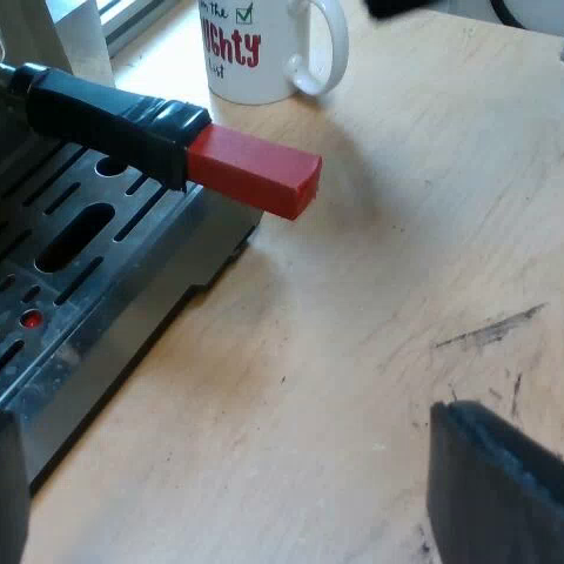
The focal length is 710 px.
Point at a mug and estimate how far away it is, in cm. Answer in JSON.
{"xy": [256, 40], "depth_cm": 49.8}
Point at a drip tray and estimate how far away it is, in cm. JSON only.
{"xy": [24, 304], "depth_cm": 34.6}
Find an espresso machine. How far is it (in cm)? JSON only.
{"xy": [11, 264], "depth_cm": 36.4}
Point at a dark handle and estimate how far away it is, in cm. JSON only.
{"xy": [149, 132], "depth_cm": 25.9}
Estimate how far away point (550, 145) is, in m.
0.481
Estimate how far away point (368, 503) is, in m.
0.326
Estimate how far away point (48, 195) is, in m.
0.398
